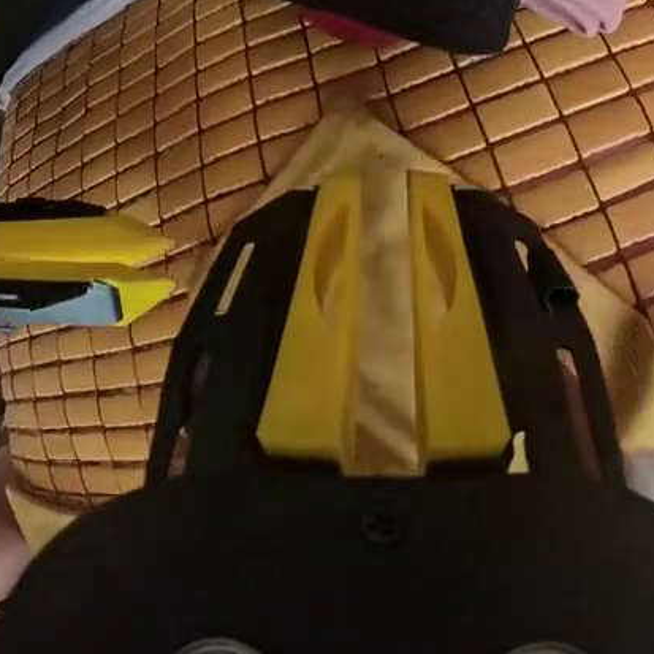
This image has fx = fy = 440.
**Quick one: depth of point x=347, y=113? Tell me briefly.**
Along the camera's viewing axis, point x=347, y=113 is 21.4 cm out.

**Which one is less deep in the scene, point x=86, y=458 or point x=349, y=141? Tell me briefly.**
In the comparison between point x=86, y=458 and point x=349, y=141, the closer to the camera is point x=349, y=141.

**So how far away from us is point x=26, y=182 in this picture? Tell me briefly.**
From the lens, point x=26, y=182 is about 33.4 cm away.

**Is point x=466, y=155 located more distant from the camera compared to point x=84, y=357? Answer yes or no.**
No

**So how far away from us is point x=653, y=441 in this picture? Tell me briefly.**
From where the picture was taken, point x=653, y=441 is about 16.5 cm away.

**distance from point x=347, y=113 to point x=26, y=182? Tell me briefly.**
The straight-line distance between point x=347, y=113 and point x=26, y=182 is 30.5 cm.

